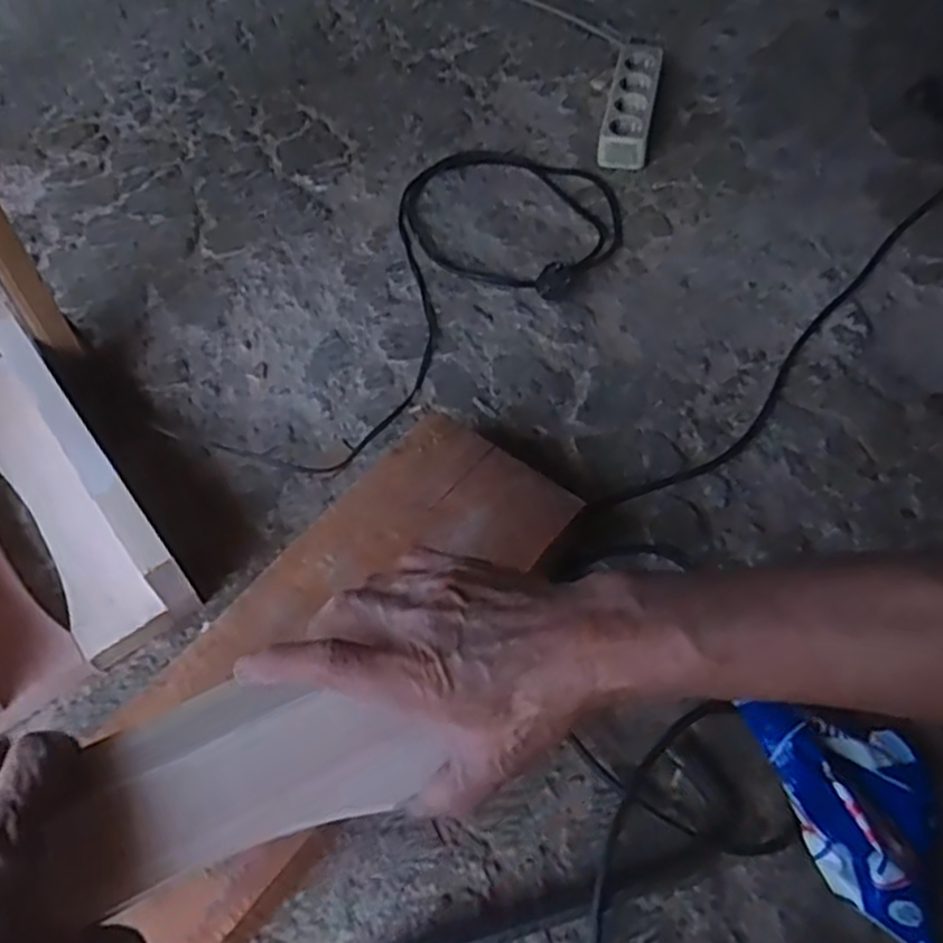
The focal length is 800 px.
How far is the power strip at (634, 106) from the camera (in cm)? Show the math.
Opposite edges: (640, 43), (618, 169)
Actual size ≈ 15.8 cm
Size in pixels = sqrt((640 - 618)^2 + (169 - 43)^2) = 128 px
Distance from the camera = focal length * actual size / size in pixels = 800 * 15.8 / 128 = 98.8 cm
